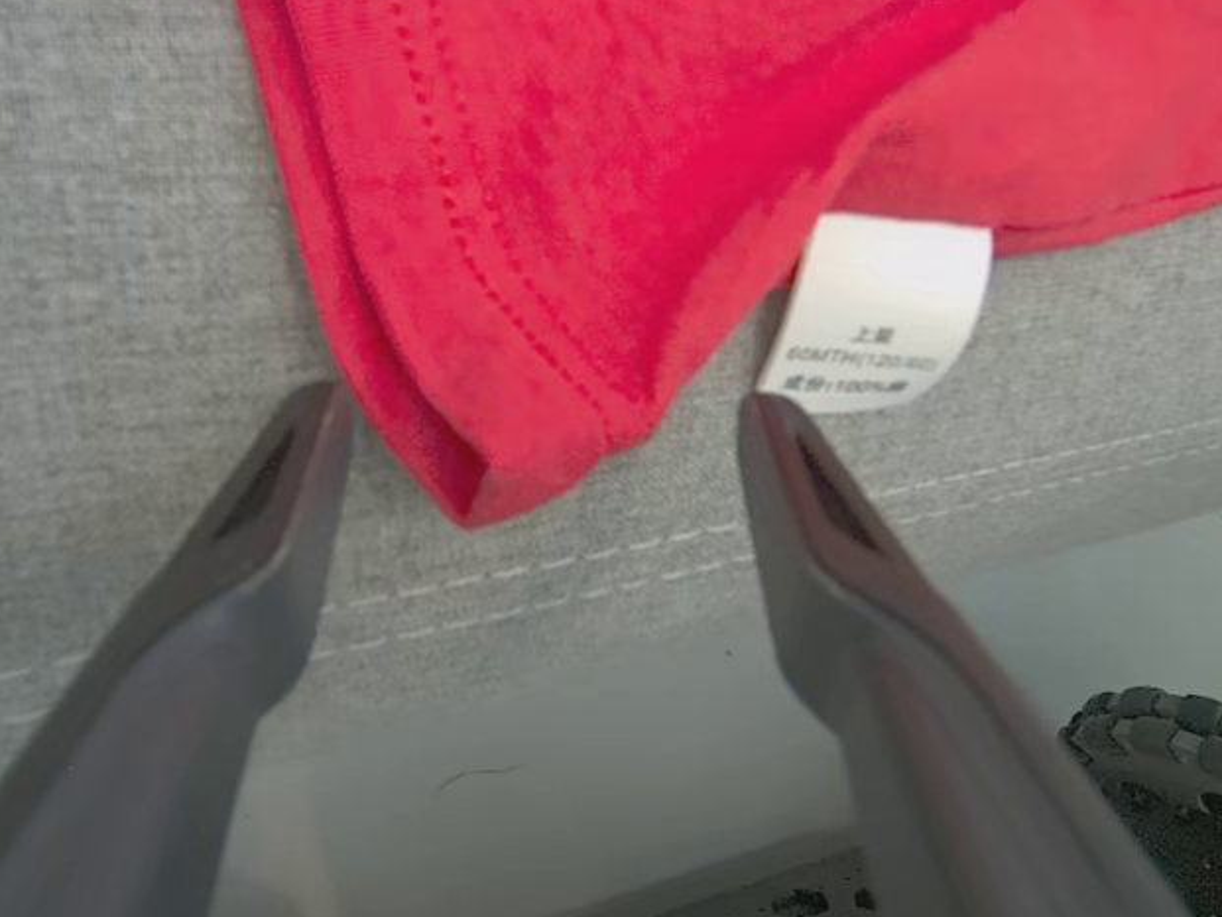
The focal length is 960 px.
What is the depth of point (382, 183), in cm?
10.2
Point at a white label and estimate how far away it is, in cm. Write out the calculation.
Location: (880, 302)
Edge pixels: (843, 414), (914, 220)
Apparent size = √((914 - 843)² + (414 - 220)²) = 207 px
Physical size ≈ 2.8 cm
Distance = focal length × physical size / apparent size = 960 × 2.8 / 207 = 13.0 cm
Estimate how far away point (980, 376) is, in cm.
14.5
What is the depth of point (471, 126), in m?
0.105
